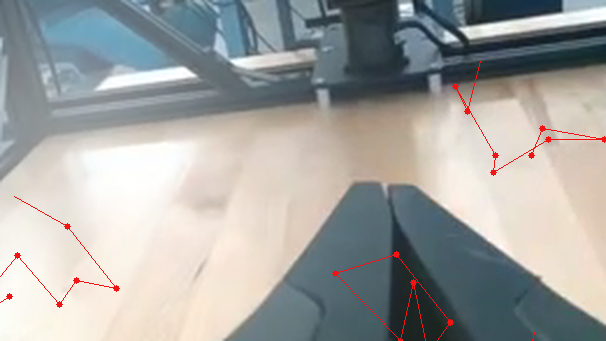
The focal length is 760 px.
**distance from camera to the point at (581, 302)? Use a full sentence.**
The distance from the camera to the point at (581, 302) is 0.396 m.

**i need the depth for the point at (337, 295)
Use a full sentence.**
Measured from the camera, the point at (337, 295) is 0.072 m away.

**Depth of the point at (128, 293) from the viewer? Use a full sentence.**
The distance between the lens and the point at (128, 293) is 0.488 m.

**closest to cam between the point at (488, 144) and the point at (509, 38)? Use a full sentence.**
From the camera's viewpoint, the closer of the point at (488, 144) and the point at (509, 38) is the point at (488, 144).

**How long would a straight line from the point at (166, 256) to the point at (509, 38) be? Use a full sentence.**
The distance of the point at (166, 256) from the point at (509, 38) is about 0.431 m.

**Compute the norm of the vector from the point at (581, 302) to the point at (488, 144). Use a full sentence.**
The 3D distance between the point at (581, 302) and the point at (488, 144) comes to 0.215 m.

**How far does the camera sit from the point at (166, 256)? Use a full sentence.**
Seen from the camera, the point at (166, 256) lies at a depth of 0.524 m.

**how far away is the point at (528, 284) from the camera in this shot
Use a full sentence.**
The distance from the camera to the point at (528, 284) is 0.074 m.

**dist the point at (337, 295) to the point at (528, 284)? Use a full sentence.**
The vector from the point at (337, 295) to the point at (528, 284) has a length of 0.019 m.

